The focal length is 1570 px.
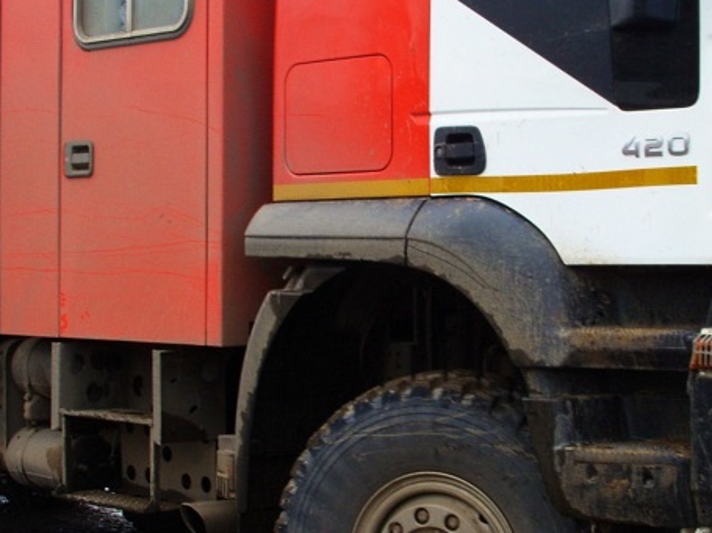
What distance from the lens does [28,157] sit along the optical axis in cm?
679

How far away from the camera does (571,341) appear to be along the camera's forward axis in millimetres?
4631

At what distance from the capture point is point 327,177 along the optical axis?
5484 millimetres

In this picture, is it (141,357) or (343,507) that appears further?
(141,357)

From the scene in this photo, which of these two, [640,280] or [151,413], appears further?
[151,413]

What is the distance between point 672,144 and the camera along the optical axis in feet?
15.0

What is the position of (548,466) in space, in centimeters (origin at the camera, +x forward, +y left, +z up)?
(465, -57, -59)

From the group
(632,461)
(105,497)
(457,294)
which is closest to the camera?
(632,461)

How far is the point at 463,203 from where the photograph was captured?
16.5 feet

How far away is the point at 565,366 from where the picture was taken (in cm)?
463

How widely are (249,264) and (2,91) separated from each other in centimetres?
174

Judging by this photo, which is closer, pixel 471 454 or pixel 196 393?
pixel 471 454

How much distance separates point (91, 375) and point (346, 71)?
6.61 ft

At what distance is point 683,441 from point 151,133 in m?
2.59

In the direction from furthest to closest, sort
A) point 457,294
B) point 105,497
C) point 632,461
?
point 105,497 > point 457,294 > point 632,461

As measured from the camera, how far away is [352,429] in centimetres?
524

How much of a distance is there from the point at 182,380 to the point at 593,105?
222 cm

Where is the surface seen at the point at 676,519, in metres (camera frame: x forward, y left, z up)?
(4.42, -0.90, -0.71)

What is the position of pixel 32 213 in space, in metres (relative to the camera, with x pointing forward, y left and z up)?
(6.77, 1.38, 0.23)

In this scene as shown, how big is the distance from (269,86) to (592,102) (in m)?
1.57

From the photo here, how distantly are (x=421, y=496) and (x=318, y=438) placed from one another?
1.50 ft

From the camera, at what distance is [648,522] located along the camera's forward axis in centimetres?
446

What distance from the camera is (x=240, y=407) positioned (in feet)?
18.6
